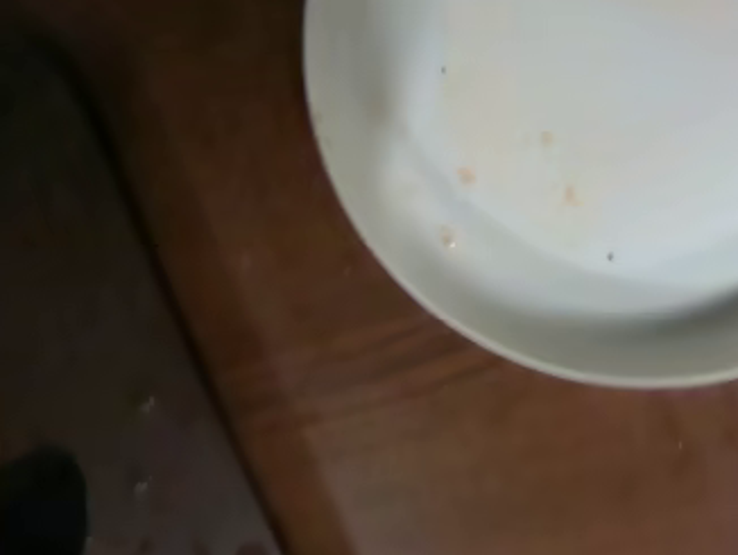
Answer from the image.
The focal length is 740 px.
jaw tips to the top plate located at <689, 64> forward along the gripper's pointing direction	14.5 centimetres.
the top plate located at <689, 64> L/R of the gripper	Right.
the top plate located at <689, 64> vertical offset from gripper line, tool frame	2.2 centimetres up.
